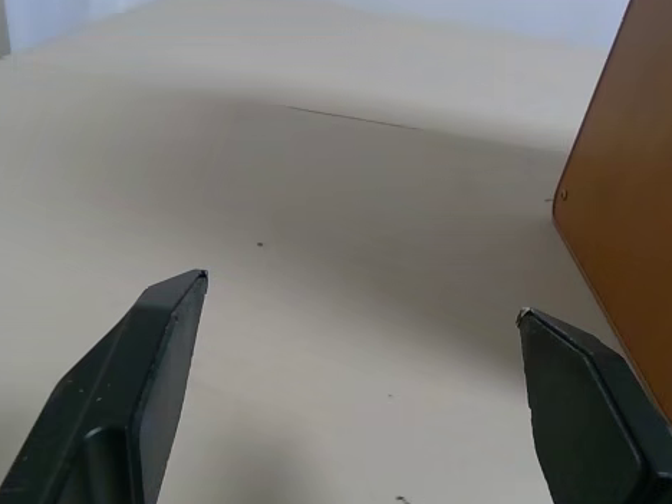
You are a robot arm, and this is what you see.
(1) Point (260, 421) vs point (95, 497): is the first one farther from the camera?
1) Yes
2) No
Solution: 1
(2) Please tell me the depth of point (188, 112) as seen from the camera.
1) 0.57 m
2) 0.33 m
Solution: 2
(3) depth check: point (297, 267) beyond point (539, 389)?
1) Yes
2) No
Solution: 1
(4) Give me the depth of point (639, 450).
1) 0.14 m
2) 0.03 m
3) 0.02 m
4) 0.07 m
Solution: 4
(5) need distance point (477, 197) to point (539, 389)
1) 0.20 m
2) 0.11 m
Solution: 1
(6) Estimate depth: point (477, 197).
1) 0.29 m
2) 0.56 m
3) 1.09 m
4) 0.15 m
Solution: 1
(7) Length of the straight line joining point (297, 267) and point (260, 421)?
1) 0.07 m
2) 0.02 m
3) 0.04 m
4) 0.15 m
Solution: 1
